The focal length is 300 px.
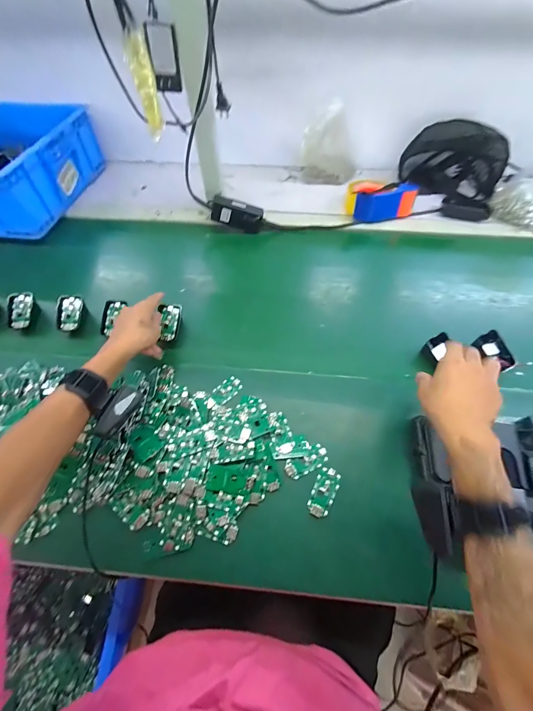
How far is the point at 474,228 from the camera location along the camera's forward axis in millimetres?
727

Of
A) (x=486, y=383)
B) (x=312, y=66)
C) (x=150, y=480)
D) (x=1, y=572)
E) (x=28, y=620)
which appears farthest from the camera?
(x=312, y=66)

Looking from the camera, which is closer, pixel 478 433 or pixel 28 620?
pixel 478 433

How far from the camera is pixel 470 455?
12.15 inches

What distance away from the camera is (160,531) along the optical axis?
38.8 centimetres

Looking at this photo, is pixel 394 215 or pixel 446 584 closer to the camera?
pixel 446 584

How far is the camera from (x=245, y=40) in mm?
627

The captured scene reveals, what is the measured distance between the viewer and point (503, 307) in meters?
0.605

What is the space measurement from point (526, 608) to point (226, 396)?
394 mm

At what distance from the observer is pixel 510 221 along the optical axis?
2.397 feet

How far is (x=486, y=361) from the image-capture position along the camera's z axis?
1.262ft

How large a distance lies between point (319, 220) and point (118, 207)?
1.770 ft

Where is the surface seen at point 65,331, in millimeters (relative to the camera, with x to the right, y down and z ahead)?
(-369, -44, 556)

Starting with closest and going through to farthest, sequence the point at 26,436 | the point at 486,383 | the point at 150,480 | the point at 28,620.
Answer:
the point at 26,436
the point at 486,383
the point at 150,480
the point at 28,620

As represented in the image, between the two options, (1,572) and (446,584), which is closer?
(1,572)

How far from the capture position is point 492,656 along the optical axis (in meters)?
0.256

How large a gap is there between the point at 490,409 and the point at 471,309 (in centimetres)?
33.0

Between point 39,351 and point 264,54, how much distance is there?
785mm

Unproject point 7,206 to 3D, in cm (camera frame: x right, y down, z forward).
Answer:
(-55.6, -32.0, 65.0)

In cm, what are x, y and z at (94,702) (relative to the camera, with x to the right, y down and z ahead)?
(-16.2, 32.6, 28.4)

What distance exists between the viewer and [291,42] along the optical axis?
0.677m

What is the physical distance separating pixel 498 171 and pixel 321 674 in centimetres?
105.1

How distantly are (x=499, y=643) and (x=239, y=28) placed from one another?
0.993 metres
